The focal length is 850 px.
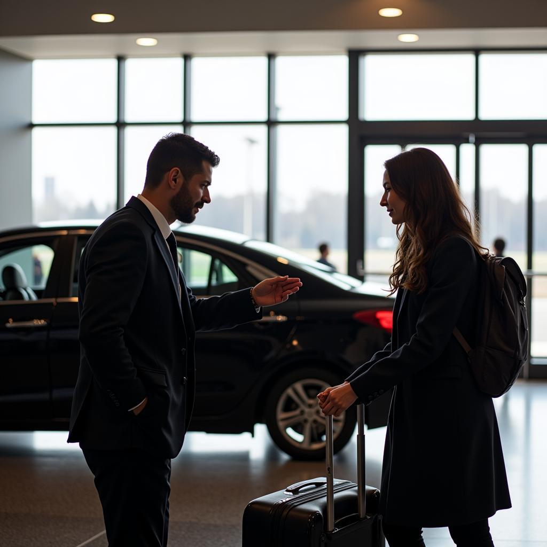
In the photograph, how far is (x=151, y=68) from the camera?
11000mm

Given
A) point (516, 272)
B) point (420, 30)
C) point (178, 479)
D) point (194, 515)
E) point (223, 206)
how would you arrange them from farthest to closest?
point (223, 206) → point (420, 30) → point (178, 479) → point (194, 515) → point (516, 272)

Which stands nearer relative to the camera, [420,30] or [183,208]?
[183,208]

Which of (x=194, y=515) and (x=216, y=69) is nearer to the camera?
(x=194, y=515)

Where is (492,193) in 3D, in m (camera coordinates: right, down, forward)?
(2.69, -0.98, 10.47)

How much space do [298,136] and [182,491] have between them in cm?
646

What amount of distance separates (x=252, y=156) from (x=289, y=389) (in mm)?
5627

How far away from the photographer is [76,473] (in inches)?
218

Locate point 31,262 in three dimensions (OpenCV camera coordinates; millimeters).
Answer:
(-2605, -118, 9164)

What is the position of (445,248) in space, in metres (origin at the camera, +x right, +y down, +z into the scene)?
(0.52, -0.07, 2.54)

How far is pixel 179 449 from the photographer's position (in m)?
2.58

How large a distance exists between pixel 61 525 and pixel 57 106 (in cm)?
798

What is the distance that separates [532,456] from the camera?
19.7 feet

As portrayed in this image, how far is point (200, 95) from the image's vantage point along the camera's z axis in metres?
10.9

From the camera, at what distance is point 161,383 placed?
8.16 ft

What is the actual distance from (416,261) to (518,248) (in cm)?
831

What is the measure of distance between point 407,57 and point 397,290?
8250mm

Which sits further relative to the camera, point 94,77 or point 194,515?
point 94,77

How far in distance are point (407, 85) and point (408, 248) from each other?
26.7ft

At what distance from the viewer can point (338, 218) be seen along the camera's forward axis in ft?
35.2

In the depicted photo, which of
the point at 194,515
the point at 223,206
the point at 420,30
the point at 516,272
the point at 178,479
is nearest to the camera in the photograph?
the point at 516,272

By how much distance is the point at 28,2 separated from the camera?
9.70m

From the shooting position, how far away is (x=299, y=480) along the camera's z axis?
17.4 ft
